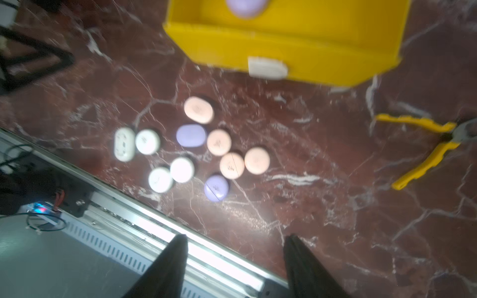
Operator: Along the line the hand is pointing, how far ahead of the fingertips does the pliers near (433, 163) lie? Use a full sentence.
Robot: The forward distance from the fingertips along the gripper's axis to the pliers near (433, 163) is 19.2 centimetres.
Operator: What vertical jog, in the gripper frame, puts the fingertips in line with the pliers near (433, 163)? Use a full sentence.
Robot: The TCP, moving up or down in the end effector's frame to center on the pliers near (433, 163), needs to go 6.8 centimetres down.
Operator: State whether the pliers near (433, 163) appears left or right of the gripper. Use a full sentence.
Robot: Relative to the end effector, the pliers near (433, 163) falls on the right.
